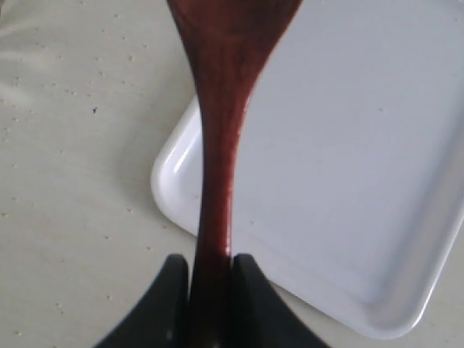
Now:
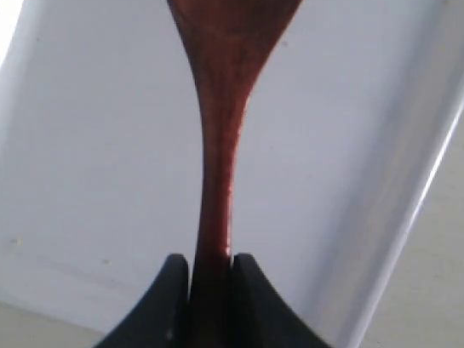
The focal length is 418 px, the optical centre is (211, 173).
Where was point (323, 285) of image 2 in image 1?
[397, 269]
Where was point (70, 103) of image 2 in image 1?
[249, 121]
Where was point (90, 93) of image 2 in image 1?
[261, 117]
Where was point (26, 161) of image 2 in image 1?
hidden
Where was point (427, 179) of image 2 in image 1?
out of view
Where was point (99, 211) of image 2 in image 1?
[253, 188]
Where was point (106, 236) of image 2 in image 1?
[255, 206]
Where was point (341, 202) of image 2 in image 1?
[410, 213]
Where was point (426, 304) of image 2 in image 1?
out of view
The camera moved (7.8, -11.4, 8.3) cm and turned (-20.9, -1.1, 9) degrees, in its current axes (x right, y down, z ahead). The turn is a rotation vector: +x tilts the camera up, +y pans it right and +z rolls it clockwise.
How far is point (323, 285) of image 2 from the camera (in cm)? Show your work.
Match in image 1: (397, 269)
Lens distortion: small
Without the rotation = (397, 269) rotated by (20.9, 1.1, -9) degrees = (407, 84)
Disparity in y = 84 − 285 = -201 px
Pixels from centre = 84 − 173 = -89 px
Depth = (focal length × move down − pixels from centre × move ahead) ÷ disparity = (418 × (-11.4) − (-89) × 8.3) ÷ (-201) = (-4765.2 − (-738.7)) ÷ (-201) = -4026.5 ÷ (-201) = 20.0 cm
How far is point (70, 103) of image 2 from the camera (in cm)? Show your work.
Match in image 1: (249, 121)
Lens distortion: small
Without the rotation = (249, 121) rotated by (20.9, 1.1, -9) degrees = (240, -56)
Disparity in x = 240 − 70 = 170 px
Pixels from centre = 240 − 211 = 29 px
Depth = (focal length × move right − pixels from centre × move ahead) ÷ disparity = (418 × 7.8 − 29 × 8.3) ÷ 170 = (3260.4 − 240.7) ÷ 170 = 3019.7 ÷ 170 = 17.8 cm
